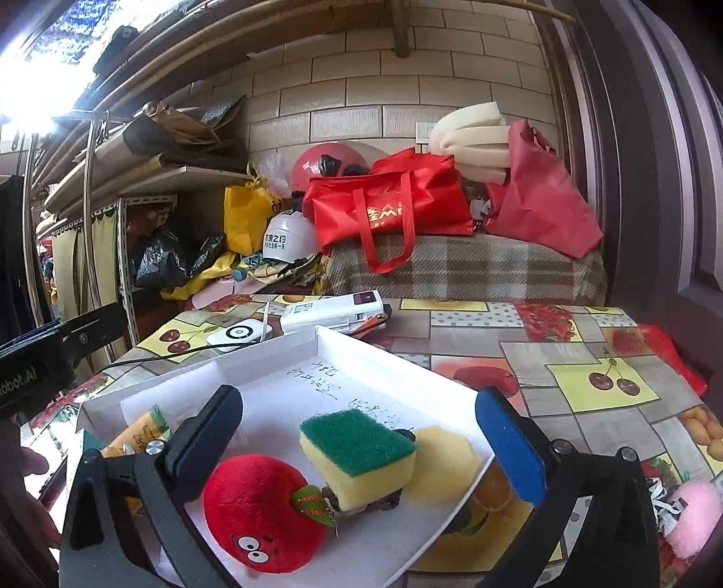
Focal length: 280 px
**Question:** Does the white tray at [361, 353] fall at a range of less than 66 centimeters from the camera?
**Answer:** yes

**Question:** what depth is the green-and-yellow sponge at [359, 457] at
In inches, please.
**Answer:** 4.6

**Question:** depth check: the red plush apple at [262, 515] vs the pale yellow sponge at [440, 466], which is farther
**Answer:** pale yellow sponge

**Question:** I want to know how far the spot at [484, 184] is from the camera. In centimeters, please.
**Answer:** 68.1

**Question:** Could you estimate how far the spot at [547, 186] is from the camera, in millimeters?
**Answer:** 501

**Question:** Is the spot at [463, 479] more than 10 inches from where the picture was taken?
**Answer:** no

